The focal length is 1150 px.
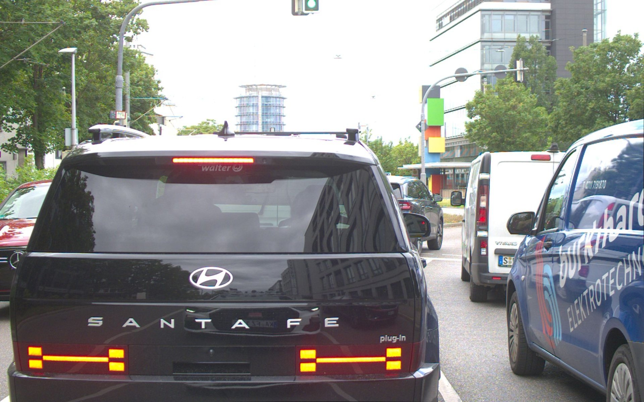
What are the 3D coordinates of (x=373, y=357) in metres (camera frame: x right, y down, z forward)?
(0.20, 0.61, 4.42)

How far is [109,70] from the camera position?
58.8m

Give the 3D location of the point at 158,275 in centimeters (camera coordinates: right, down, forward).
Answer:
(-61, 30, 435)

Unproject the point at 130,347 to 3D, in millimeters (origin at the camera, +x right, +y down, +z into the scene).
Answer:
(-723, 572, 4402)

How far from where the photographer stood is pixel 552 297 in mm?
7923

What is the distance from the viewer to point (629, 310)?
19.2ft

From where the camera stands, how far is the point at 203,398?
434cm

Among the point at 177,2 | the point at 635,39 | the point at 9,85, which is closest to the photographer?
the point at 177,2

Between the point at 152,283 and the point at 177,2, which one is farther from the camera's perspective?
the point at 177,2

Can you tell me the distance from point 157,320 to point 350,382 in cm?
80

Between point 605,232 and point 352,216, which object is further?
point 605,232

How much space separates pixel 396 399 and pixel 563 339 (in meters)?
3.50

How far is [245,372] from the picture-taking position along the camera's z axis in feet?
14.2

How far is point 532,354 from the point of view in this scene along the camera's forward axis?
28.9ft

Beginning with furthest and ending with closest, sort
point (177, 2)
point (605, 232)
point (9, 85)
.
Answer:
point (9, 85) → point (177, 2) → point (605, 232)

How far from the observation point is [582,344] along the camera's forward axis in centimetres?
694

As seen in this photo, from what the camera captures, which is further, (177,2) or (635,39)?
(635,39)

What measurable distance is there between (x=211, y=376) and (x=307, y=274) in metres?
0.54

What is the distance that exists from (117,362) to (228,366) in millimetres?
430

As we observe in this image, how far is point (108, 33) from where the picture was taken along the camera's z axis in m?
49.6

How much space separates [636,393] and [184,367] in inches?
102

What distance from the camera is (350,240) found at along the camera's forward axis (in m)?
4.56

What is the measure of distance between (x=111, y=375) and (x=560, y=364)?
166 inches
